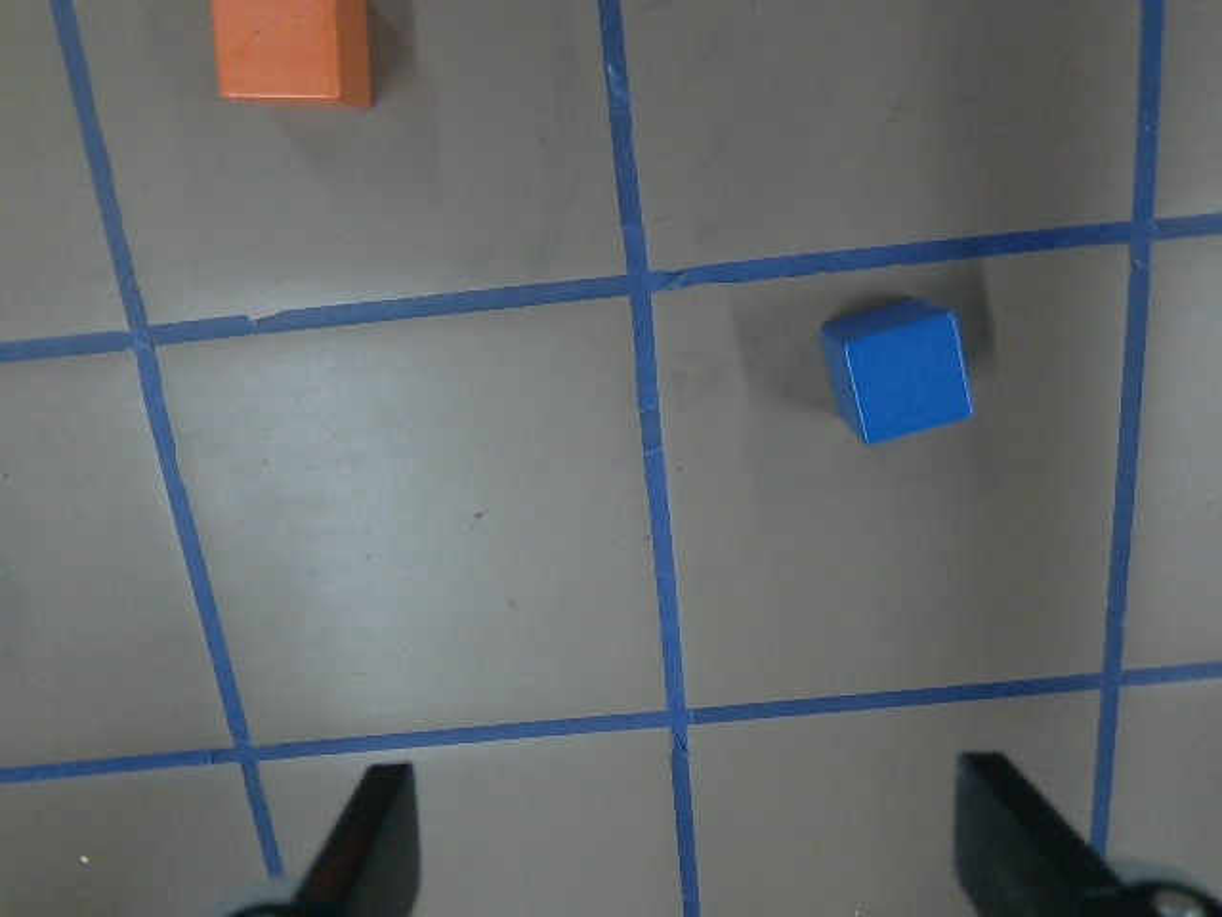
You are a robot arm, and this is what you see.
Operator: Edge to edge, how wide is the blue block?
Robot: roughly 61 mm
